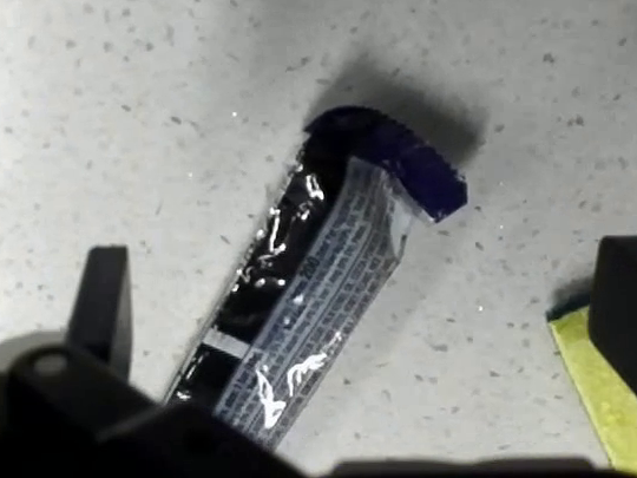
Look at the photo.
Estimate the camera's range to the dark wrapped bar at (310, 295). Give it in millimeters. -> 240 millimeters
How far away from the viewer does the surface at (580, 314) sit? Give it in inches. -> 10.1 inches
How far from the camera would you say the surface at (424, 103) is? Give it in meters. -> 0.234 meters
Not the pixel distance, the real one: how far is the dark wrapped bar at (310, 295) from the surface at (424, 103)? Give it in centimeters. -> 6.0 centimeters
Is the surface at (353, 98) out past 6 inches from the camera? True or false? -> true
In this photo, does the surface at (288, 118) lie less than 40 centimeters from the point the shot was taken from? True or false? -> true
